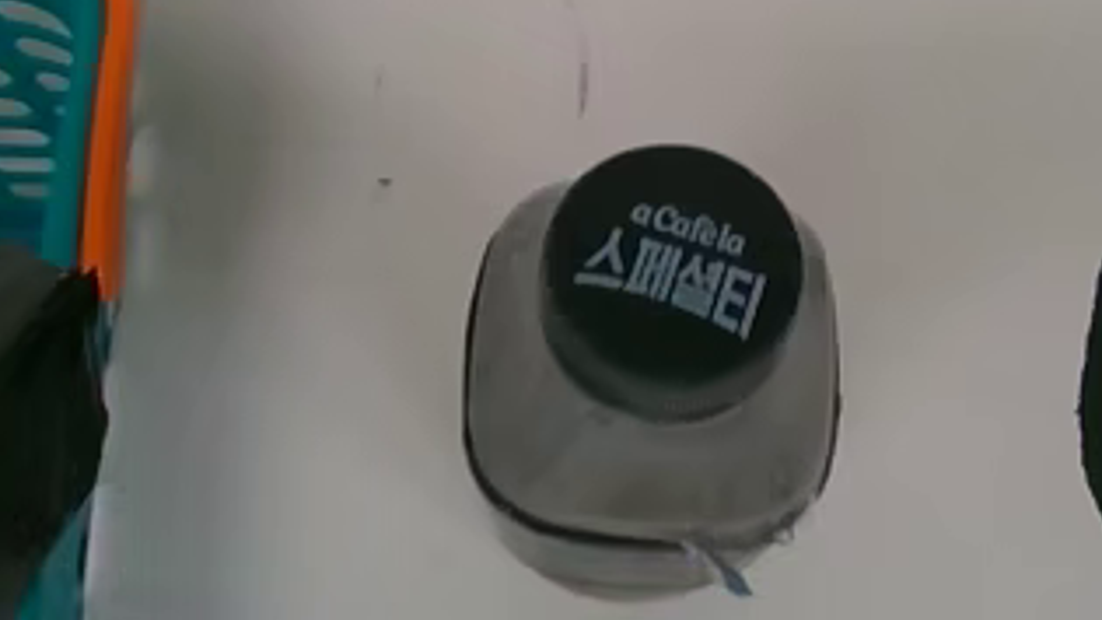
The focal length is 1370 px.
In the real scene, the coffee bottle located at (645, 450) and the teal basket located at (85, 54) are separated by 18.7 centimetres, point to point.
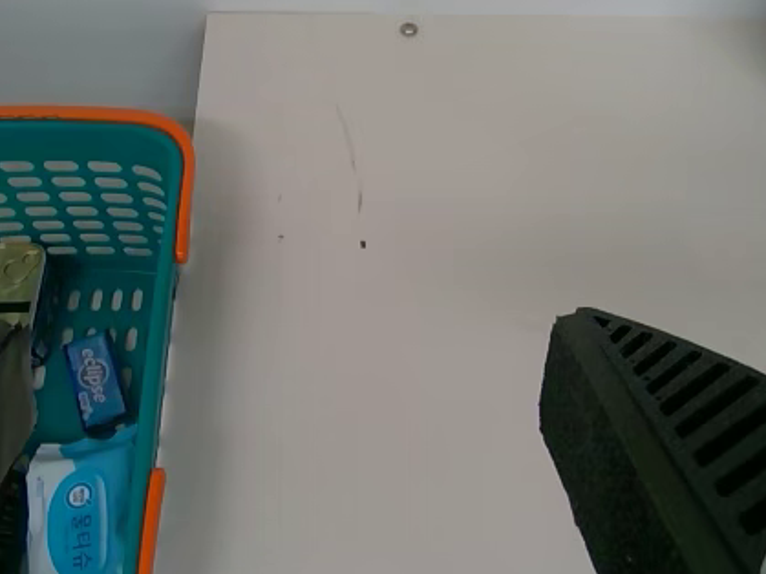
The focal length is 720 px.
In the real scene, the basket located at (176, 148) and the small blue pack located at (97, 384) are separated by 21.8 centimetres, point to point.
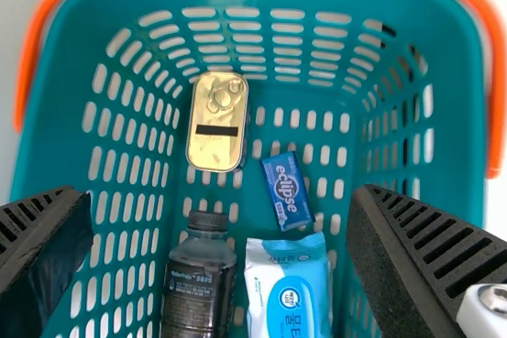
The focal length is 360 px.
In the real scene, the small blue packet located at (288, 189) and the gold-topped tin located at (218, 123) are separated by 9.6 centimetres, point to point.
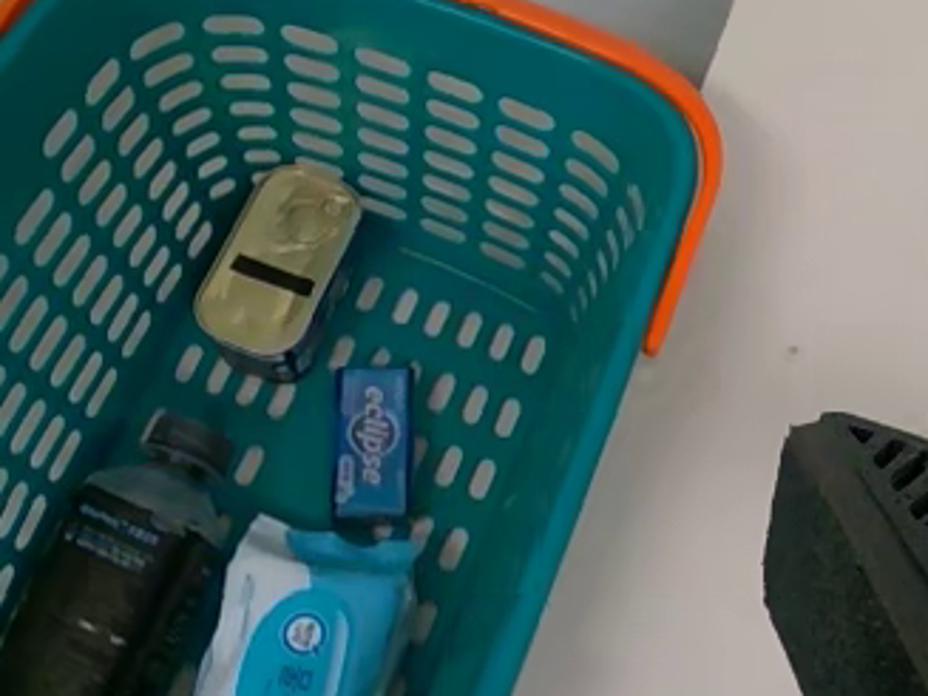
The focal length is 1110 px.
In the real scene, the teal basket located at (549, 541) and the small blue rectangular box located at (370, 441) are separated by 20.7 centimetres, point to point.
